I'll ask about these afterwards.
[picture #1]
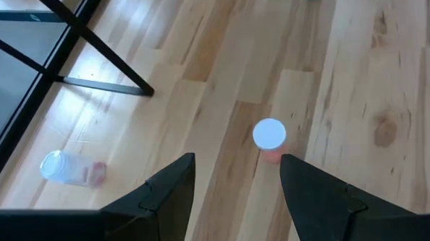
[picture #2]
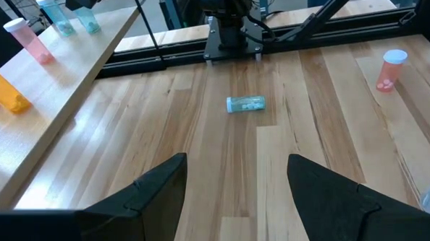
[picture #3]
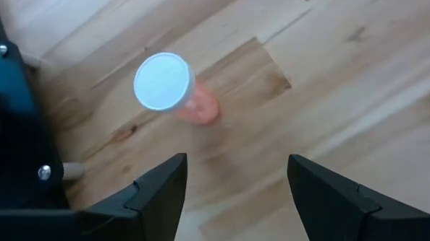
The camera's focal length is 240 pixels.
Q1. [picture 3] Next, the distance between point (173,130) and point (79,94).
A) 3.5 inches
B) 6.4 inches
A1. A

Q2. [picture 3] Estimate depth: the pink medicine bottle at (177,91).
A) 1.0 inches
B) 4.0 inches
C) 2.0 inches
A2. B

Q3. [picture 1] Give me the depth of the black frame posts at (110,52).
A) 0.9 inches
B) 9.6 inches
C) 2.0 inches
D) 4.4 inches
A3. B

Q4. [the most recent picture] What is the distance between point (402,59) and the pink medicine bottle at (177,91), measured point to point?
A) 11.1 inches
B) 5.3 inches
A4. B

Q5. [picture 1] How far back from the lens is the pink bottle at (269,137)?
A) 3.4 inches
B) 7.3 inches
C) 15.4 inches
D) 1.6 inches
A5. B

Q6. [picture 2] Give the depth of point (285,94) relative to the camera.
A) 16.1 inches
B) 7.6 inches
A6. A

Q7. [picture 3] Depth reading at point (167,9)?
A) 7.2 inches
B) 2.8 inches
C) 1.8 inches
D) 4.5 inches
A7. A

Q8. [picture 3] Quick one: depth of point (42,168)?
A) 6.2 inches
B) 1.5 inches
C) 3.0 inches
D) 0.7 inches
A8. A

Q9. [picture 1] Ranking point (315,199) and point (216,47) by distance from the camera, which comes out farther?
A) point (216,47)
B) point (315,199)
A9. A

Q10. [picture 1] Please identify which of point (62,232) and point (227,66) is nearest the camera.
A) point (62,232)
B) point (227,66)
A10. A

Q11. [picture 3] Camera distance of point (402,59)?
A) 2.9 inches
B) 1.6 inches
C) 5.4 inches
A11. C

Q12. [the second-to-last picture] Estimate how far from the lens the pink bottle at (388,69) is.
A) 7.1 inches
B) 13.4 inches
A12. B

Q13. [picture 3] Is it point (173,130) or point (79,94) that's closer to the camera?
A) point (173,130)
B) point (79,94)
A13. A

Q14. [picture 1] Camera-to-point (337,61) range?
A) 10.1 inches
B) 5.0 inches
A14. A

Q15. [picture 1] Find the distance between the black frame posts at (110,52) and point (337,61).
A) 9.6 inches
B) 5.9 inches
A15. A

